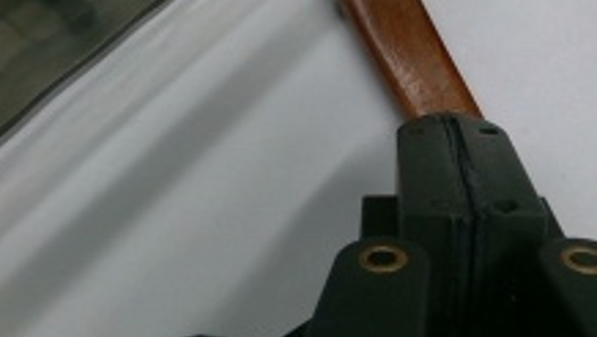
How far off is the surface at x=434, y=42 from whoever took this picture? No need to be exact.
about 119 mm

Check if the surface at x=368, y=261 is closer to camera than the surface at x=217, y=272. (Y/N)
Y

How far back from the lens is the surface at x=99, y=310? No need to be exact.
about 114 mm

Give the depth of the surface at x=23, y=165 relative to the camera. No need to be exact.
about 126 mm

Report the depth value at the surface at x=201, y=286. No need to be exact.
about 114 mm

please estimate depth for the surface at x=253, y=89
No need to be exact.
about 127 mm

